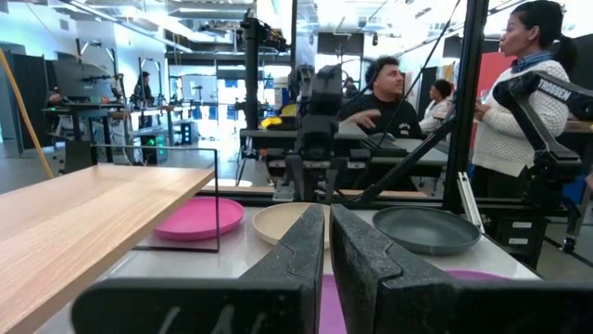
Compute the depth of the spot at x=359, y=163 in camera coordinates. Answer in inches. Approx. 20.6in.
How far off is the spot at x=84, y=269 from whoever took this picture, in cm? Approx. 20.7cm.
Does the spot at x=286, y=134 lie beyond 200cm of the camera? No.
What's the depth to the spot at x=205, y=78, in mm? Approx. 4288mm.
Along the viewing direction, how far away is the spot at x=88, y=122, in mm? Approx. 3362mm.
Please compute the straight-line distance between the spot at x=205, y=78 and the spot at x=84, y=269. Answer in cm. Approx. 446.9cm.
